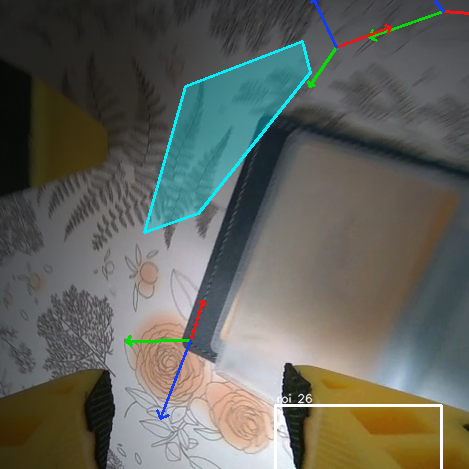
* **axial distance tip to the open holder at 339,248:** 5.6 cm
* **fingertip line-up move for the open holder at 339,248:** Right by 5.2 cm, up by 0.9 cm
